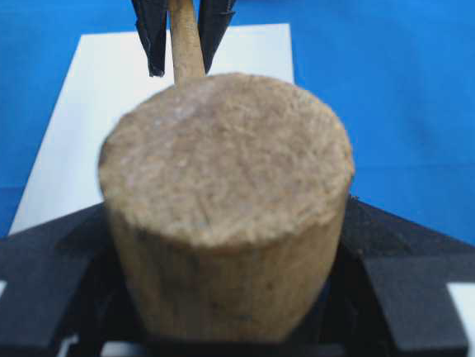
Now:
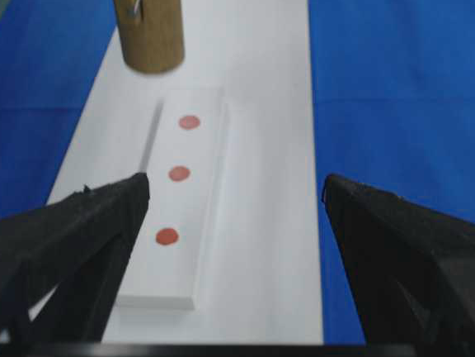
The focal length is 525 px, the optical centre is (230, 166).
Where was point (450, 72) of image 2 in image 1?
[469, 131]
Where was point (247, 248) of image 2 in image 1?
out of view
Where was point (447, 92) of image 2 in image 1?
[468, 158]
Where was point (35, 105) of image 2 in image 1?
out of view
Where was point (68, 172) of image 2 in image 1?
hidden
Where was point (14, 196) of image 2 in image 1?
out of view
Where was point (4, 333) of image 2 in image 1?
on the gripper
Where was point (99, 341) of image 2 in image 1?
on the gripper
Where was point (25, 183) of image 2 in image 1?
out of view
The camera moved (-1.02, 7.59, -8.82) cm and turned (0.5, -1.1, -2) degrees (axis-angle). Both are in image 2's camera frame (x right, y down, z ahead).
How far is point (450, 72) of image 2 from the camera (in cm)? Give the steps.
Same point in image 1: (469, 131)
Lens distortion: small
With the camera's turn undone = (469, 131) rotated by (-0.5, 1.1, 2) degrees = (482, 144)
Parallax in y = 144 - 72 = 72 px
Pixels from centre = 144 - 166 = -22 px
Depth = (focal length × move down - pixels from centre × move ahead) / parallax = (525 × 7.59 - (-22) × (-8.82)) / 72 = (3984.75 - 194.04) / 72 = 3790.71 / 72 = 52.6 cm
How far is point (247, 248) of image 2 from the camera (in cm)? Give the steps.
Same point in image 1: out of view, so can't triangulate
Estimated depth ≈ 39.5 cm
